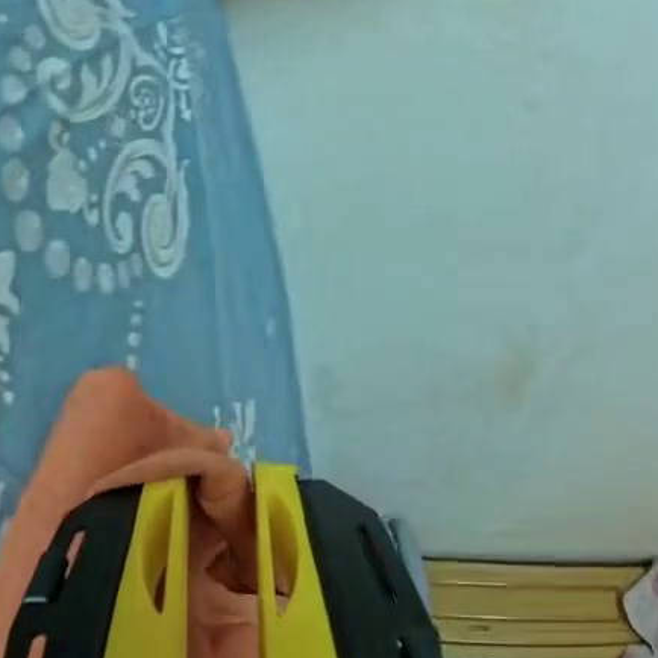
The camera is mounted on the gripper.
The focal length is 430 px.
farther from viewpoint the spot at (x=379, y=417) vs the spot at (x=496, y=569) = spot at (x=496, y=569)
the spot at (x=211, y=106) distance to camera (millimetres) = 451
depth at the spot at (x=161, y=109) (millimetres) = 335
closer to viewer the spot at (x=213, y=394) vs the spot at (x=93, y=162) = spot at (x=93, y=162)
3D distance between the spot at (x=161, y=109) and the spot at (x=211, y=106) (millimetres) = 131
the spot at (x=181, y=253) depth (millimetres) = 362
